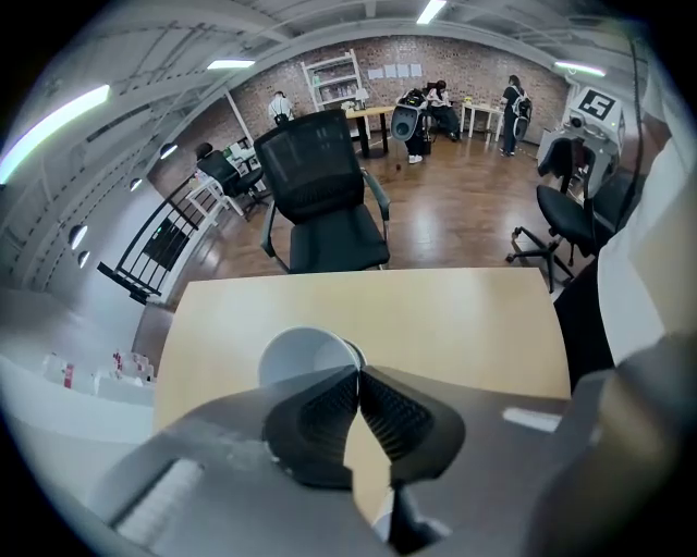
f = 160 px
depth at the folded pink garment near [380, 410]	Not in the image
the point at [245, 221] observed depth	210 cm
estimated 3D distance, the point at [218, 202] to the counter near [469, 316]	406 cm
